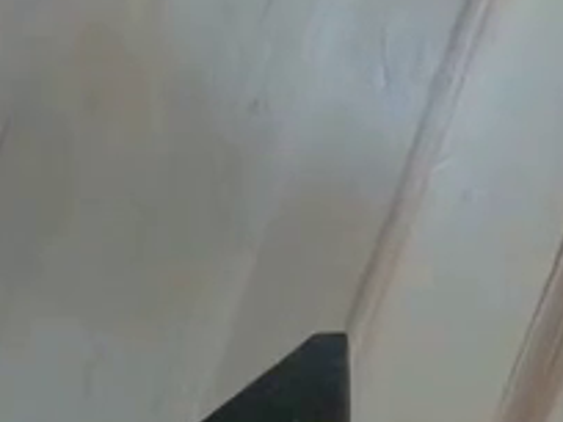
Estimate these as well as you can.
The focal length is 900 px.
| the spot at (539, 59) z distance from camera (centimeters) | 26 |
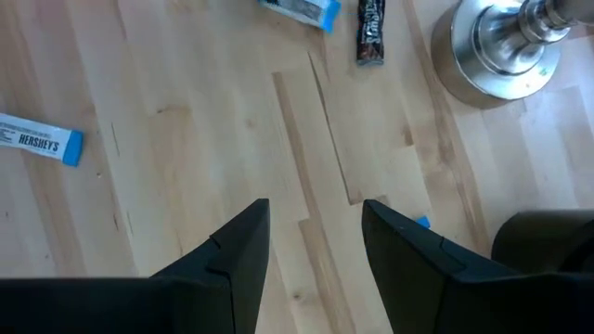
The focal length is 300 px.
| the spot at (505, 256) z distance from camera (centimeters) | 31 |
